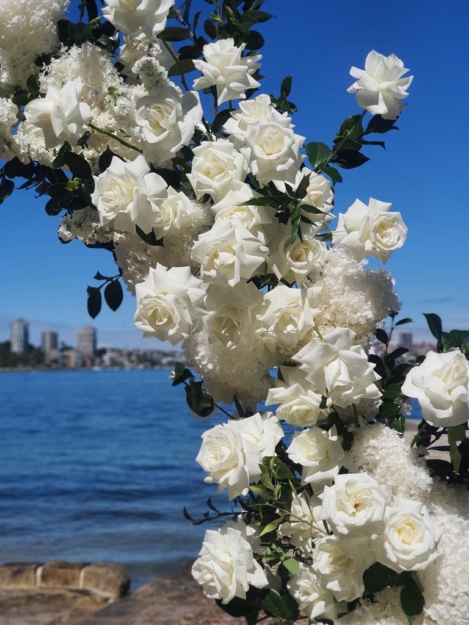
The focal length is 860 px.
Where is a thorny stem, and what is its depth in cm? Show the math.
Pixel: (336, 148)
Edges: (316, 173), (366, 110)
Size in the image = sqrt((366 - 316)**2 + (173 - 110)**2) = 80 px
Real size ~ 11.6 cm
Depth = focal length * real size / size in the image = 860 * 11.6 / 80 = 124.7 cm
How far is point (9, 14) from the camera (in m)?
1.309
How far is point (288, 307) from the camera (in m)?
1.146
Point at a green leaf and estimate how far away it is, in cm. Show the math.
Pixel: (199, 398)
Edges: (189, 380), (207, 415)
Size in the image = sqrt((207 - 189)**2 + (415 - 380)**2) = 39 px
Real size ~ 5.9 cm
Depth = focal length * real size / size in the image = 860 * 5.9 / 39 = 130.1 cm
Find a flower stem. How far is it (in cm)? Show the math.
Pixel: (115, 137)
Edges: (88, 124), (142, 152)
Size in the image = sqrt((142 - 88)**2 + (152 - 124)**2) = 61 px
Real size ~ 9.0 cm
Depth = focal length * real size / size in the image = 860 * 9.0 / 61 = 126.9 cm
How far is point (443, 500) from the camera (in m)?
1.169
